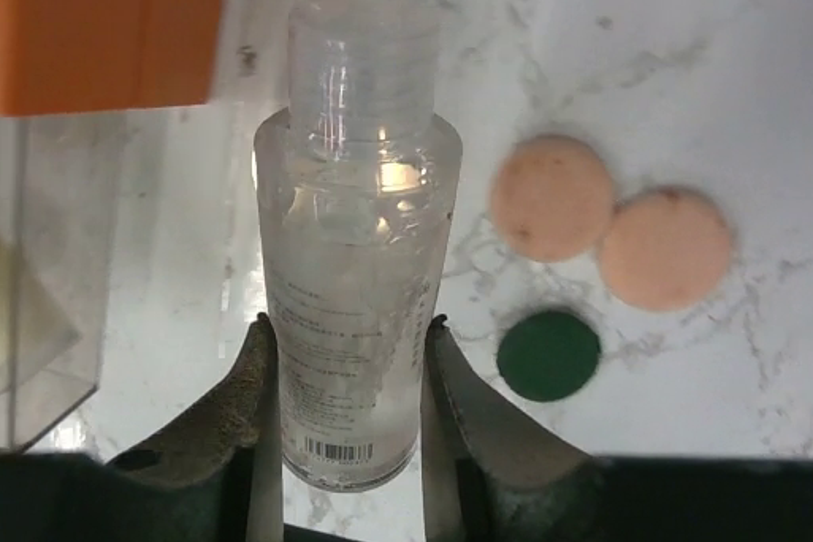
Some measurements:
Operator: If the photo were mistakenly rotated 180 degrees and then flipped top-to-bottom, which side of centre would the dark green disc be on, right or left?
Robot: left
Operator: Which side of centre, left or right, is the only one the dark green disc is present in?
Robot: right
